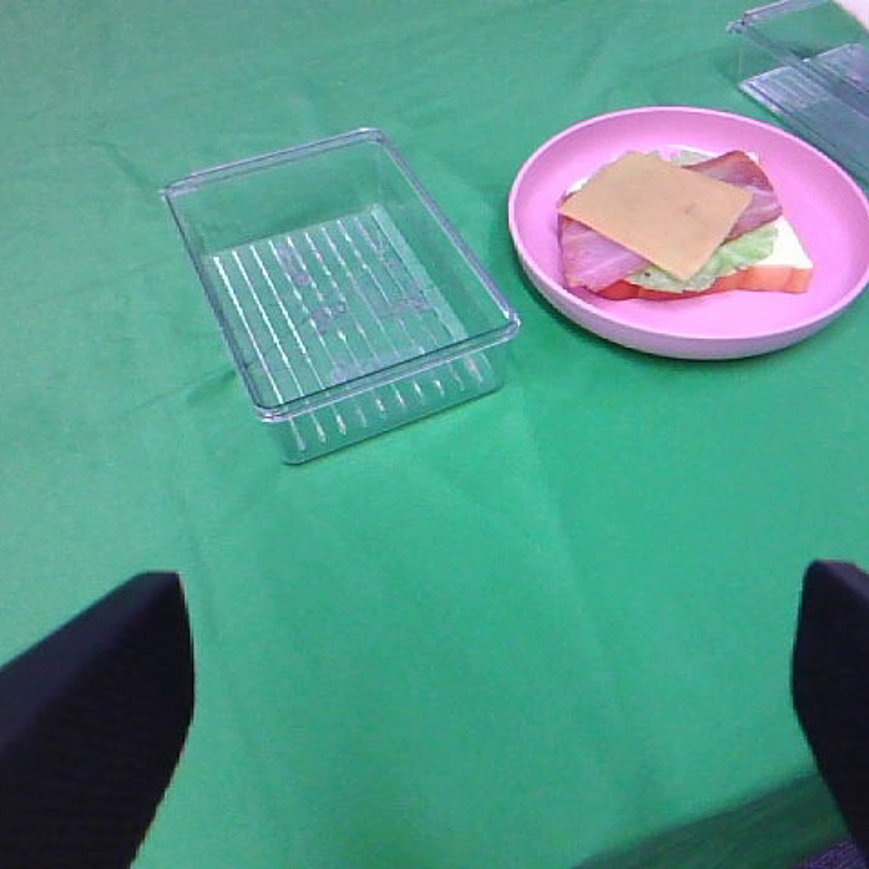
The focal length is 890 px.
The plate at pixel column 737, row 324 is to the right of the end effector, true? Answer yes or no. Yes.
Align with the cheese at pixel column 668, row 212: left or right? Right.
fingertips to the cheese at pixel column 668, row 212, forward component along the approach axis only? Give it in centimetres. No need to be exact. 42 cm.
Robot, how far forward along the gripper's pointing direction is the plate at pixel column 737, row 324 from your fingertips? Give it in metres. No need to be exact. 0.38 m.
